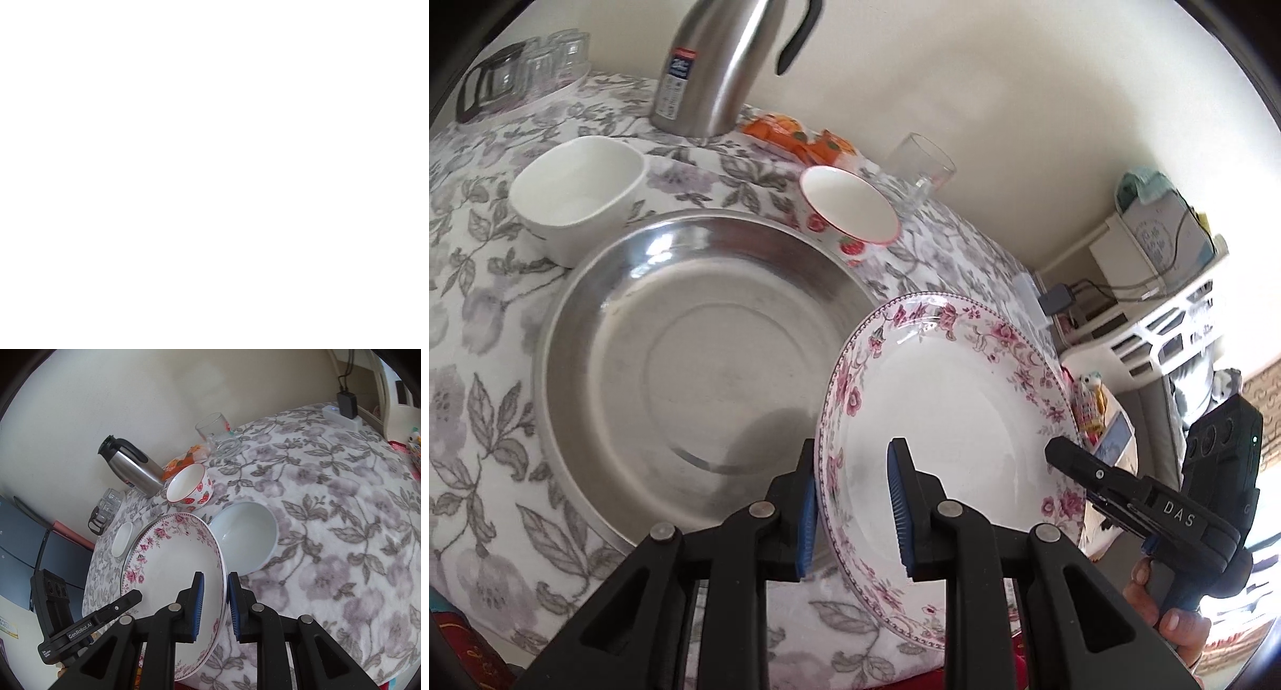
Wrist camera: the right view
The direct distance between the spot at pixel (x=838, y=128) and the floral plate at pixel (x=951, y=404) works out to 538 millimeters.
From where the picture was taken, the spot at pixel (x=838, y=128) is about 470 millimeters away.
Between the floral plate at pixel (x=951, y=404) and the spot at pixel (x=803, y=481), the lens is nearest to the spot at pixel (x=803, y=481).
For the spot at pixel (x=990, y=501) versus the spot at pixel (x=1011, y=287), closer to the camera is the spot at pixel (x=990, y=501).
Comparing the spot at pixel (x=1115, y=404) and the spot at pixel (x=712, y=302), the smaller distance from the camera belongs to the spot at pixel (x=712, y=302).
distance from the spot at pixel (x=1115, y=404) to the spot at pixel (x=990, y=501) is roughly 684 millimeters
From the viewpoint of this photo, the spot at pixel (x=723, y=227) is 204 millimeters away.
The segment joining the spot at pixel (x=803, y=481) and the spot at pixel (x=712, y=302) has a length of 162 millimeters.
